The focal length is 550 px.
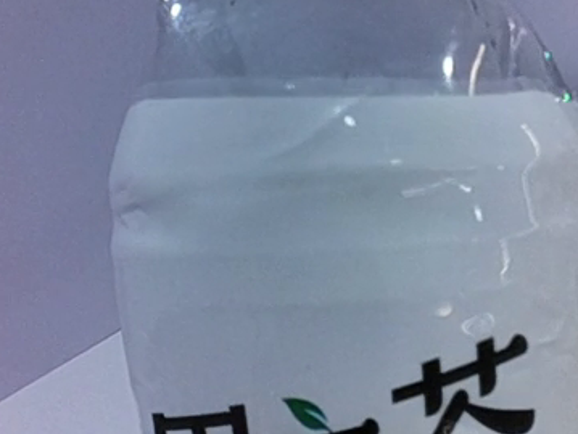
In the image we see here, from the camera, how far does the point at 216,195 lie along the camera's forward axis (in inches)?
2.43

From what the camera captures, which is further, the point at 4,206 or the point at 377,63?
the point at 4,206

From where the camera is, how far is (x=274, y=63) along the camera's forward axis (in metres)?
0.065

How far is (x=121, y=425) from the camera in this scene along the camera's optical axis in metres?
0.519

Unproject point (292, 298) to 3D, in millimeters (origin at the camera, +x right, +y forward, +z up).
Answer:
(0, 60, -9)

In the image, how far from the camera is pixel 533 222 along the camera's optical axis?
0.061m

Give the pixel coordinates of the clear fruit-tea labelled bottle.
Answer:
(353, 299)

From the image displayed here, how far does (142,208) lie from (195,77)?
17 millimetres

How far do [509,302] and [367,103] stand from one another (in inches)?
1.13

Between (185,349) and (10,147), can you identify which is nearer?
(185,349)

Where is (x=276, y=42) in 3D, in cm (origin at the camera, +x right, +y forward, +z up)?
(-0.2, 6.6, 2.2)

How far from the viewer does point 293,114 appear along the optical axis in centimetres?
6.3

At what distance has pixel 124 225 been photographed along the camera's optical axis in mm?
65

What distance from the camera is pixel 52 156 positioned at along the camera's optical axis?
595 mm

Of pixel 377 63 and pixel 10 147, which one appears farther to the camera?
pixel 10 147

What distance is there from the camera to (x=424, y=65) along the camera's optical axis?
0.065 meters

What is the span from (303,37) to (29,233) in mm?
617

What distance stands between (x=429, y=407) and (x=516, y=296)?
1.6cm
